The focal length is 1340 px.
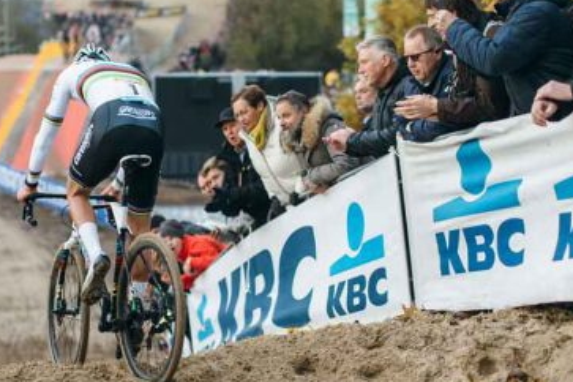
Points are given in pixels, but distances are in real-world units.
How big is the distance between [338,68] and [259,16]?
797 cm

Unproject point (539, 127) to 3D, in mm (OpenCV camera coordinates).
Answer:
(1462, -370, 7855)

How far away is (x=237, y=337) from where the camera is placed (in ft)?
38.0

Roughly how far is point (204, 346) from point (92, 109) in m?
4.43

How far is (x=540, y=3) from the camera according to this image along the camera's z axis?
25.9 feet

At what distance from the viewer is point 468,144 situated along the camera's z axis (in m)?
8.54

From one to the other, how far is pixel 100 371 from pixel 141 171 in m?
1.30

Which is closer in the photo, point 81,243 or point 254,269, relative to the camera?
point 81,243

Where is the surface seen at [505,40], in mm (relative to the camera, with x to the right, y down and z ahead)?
(1276, -878, 7886)

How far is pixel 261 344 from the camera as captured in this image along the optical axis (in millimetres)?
9142

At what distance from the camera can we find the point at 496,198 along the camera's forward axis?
8.32 m

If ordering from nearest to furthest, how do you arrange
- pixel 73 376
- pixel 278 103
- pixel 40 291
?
1. pixel 73 376
2. pixel 278 103
3. pixel 40 291

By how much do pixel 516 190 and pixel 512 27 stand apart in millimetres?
983

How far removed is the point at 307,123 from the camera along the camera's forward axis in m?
10.3

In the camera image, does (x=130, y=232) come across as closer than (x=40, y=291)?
Yes

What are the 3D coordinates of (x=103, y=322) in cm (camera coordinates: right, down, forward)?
(-117, 84, 847)

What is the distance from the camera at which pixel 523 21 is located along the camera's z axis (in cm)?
786

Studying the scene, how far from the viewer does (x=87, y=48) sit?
8.90 m

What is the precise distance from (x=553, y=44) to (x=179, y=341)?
110 inches

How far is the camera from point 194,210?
28.6 meters

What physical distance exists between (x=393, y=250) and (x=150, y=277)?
1988mm

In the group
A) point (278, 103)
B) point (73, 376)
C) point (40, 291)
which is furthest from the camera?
point (40, 291)

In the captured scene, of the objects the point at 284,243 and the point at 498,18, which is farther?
the point at 284,243
